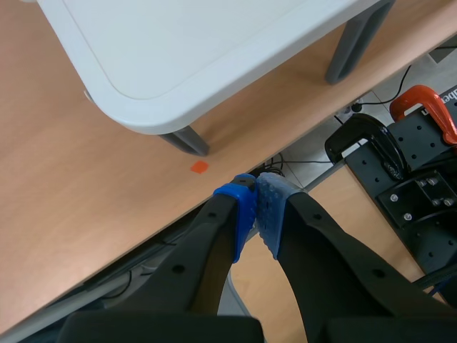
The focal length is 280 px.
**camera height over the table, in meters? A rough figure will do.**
0.44 m.

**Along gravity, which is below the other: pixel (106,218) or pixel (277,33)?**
Pixel (106,218).

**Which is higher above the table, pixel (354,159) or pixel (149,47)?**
Pixel (149,47).

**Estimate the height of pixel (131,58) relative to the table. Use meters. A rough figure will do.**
0.23 m.

